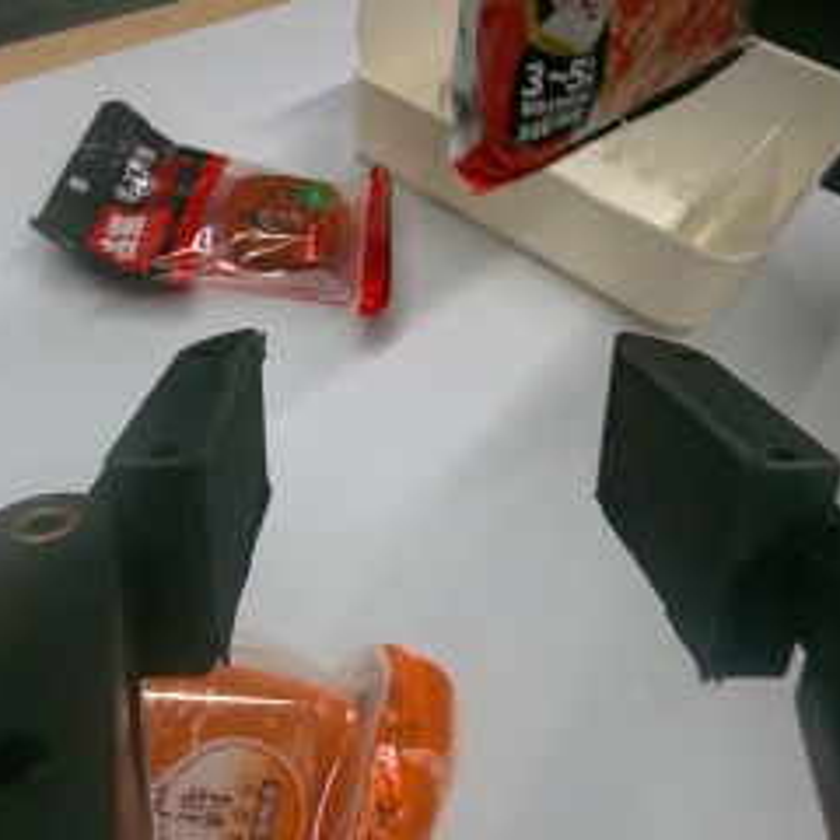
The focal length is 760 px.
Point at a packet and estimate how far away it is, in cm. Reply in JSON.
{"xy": [173, 215], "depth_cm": 34.1}
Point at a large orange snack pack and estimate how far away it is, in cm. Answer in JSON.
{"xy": [299, 754], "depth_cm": 19.2}
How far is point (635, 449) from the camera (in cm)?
10.0
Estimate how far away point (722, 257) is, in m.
0.322
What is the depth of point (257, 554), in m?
0.252
